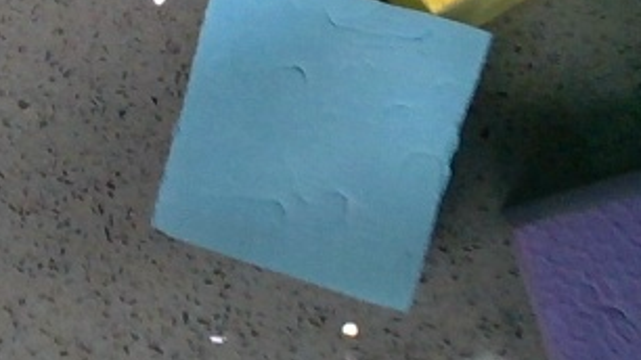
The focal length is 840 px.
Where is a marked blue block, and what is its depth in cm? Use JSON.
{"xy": [327, 101], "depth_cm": 17.4}
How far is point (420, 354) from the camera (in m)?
0.218
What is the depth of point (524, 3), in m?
0.223
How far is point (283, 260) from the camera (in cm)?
17.3
